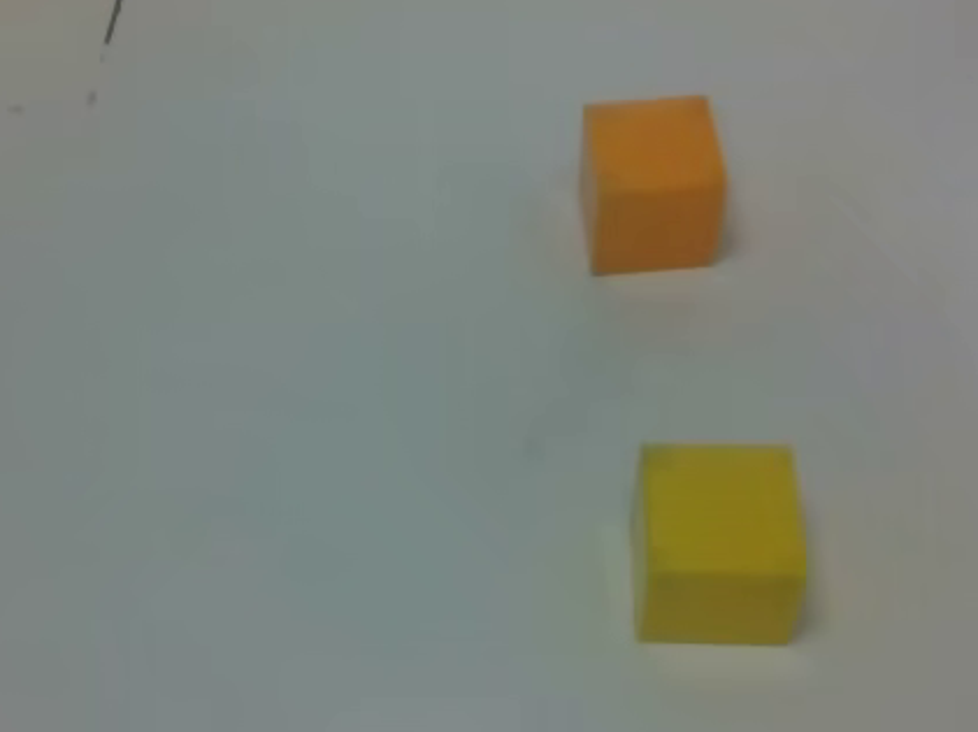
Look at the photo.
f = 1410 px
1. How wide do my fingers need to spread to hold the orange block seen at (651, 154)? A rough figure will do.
4 cm.
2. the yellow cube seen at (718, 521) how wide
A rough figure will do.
4 cm.
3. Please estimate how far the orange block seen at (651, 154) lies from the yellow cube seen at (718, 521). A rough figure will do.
13 cm.
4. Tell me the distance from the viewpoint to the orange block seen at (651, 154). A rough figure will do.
43 cm.
